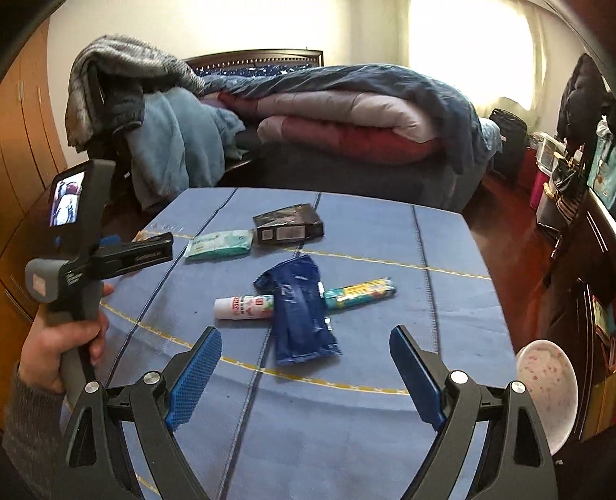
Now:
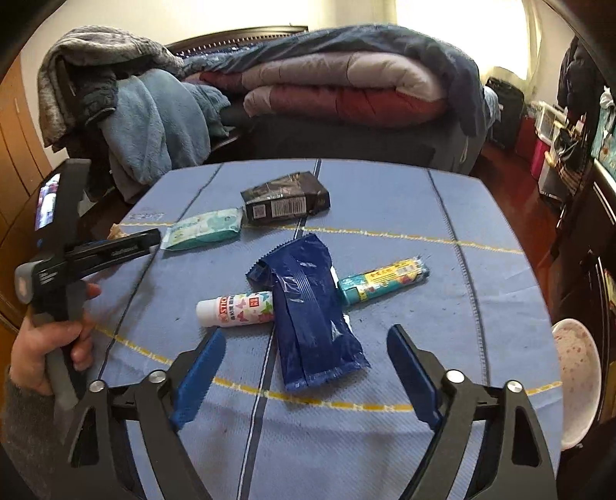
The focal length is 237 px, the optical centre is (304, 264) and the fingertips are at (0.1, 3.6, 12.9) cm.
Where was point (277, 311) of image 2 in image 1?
[276, 309]
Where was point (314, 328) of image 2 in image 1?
[302, 324]
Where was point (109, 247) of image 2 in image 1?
[136, 251]
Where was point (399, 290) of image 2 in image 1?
[370, 302]
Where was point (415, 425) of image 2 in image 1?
[375, 403]
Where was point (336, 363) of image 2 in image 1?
[316, 350]
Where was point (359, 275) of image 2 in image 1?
[339, 288]
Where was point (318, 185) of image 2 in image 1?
[315, 217]
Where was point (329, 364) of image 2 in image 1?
[311, 350]
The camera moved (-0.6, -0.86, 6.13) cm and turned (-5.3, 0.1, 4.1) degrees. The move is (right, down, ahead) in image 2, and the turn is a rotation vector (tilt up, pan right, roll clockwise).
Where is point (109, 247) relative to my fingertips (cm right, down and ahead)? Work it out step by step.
Match in image 1: (136, 251)
Lens distortion: too large to triangulate
Depth ≈ 14.7 cm
Right of the camera ≈ -16.2 cm
Down from the camera ≈ -1.4 cm
From the fingertips = (right, down, depth) - fingertips = (-16.2, -1.4, 14.7) - (0.1, 3.6, 12.9) = (-16.3, -5.0, 1.8) cm
If I closed now, would that point be between the fingertips? no
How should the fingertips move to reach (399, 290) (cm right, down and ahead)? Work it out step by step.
Match in image 1: (370, 302)
Lens distortion: too large to triangulate
Depth ≈ 18.1 cm
Right of the camera ≈ 7.8 cm
Down from the camera ≈ 2.1 cm
From the fingertips = (right, down, depth) - fingertips = (7.8, 2.1, 18.1) - (0.1, 3.6, 12.9) = (7.7, -1.5, 5.2) cm
If I closed now, would that point be between the fingertips? no
